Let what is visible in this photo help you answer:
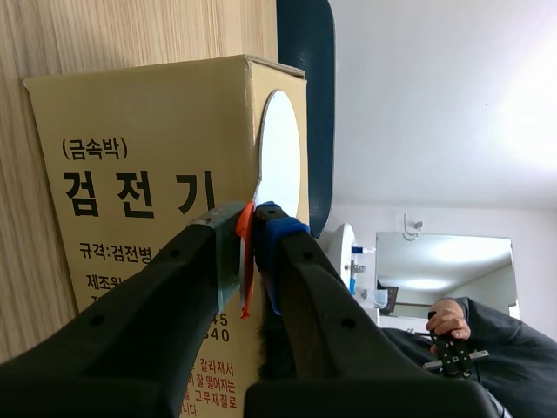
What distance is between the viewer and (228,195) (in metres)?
0.128

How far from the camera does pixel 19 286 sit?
0.144 meters

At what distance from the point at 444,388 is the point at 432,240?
2720 mm

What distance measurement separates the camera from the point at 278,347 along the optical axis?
140mm

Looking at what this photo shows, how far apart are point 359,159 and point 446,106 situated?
2.097ft

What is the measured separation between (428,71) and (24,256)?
1526mm

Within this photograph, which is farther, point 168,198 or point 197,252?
point 168,198

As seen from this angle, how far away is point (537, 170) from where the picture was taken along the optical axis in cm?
193.5

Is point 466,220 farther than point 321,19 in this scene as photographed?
Yes

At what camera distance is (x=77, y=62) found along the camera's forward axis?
0.168 m

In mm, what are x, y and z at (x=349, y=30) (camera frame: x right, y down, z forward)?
(242, -651, 1249)

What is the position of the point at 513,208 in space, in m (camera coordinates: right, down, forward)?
(1.649, 0.010, 2.414)

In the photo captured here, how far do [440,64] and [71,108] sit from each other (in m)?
1.479

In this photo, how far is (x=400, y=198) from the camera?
99.03 inches

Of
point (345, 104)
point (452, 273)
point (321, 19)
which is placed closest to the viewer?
point (321, 19)

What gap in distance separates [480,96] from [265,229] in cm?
168.4

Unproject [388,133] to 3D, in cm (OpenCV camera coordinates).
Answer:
(55.9, -39.2, 181.5)

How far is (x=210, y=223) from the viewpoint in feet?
0.311

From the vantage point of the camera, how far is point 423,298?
9.033 ft

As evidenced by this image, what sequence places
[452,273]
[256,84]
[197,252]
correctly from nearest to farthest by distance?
[197,252] → [256,84] → [452,273]

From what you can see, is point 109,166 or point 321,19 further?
point 321,19

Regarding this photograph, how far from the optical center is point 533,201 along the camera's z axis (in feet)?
7.476

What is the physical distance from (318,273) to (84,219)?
0.122m
